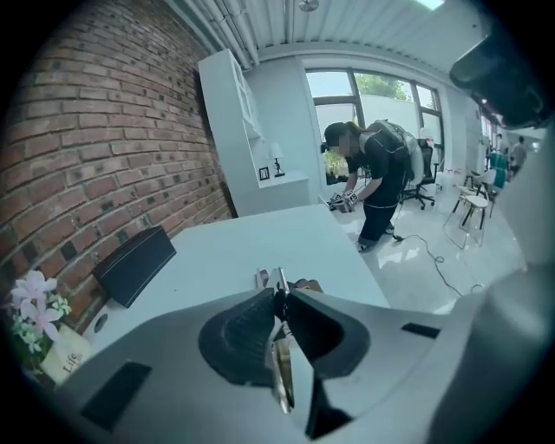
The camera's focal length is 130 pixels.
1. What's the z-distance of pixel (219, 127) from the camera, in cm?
I'd say 75.1 cm.
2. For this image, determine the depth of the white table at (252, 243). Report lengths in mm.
About 302 mm from the camera.
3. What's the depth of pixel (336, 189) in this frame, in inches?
Depth: 85.6 in.
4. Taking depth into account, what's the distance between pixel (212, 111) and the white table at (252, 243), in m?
Just about 1.012 m.
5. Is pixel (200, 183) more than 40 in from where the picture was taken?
No.
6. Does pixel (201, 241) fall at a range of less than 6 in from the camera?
No.
